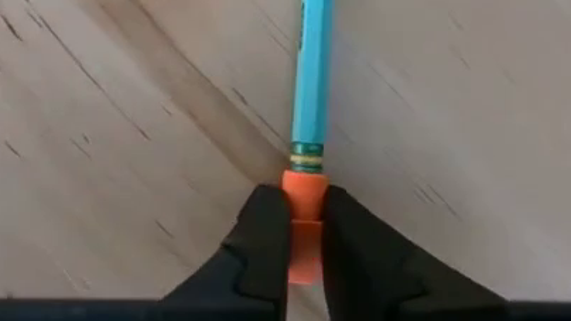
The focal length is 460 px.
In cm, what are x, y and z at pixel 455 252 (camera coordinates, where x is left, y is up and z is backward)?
(-4.2, -2.3, -11.6)

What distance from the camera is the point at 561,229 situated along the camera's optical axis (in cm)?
12.0

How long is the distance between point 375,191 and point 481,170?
0.028m

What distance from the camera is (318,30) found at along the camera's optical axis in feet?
0.328

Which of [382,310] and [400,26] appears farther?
[400,26]

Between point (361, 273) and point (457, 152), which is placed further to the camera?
point (457, 152)

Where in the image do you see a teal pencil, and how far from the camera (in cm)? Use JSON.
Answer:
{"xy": [313, 14], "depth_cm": 10.0}

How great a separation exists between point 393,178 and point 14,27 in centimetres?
9.4

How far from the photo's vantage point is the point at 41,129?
99 mm

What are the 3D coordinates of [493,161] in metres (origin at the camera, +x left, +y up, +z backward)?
(-0.052, 0.000, -0.116)

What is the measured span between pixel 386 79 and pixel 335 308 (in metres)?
0.055

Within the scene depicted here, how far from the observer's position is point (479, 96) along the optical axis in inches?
4.52

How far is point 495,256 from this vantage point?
0.386 feet

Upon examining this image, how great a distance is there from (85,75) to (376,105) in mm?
68

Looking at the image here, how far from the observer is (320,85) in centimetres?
10.1

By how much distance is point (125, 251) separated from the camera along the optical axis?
10.4 cm

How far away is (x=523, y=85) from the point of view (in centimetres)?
11.6
